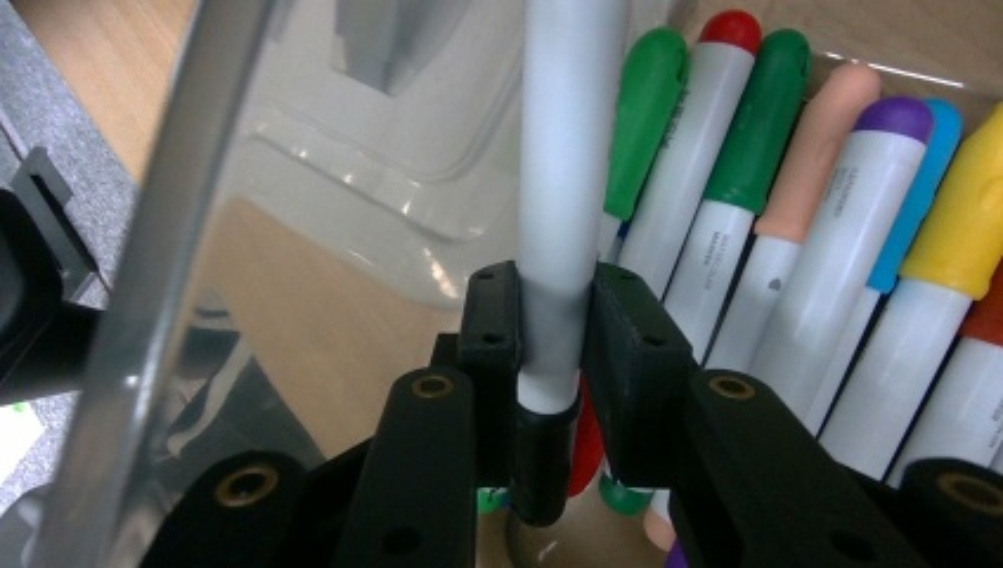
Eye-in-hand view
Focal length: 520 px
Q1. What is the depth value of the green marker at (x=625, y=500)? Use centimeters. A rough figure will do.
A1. The range from the camera to the green marker at (x=625, y=500) is 14 centimetres.

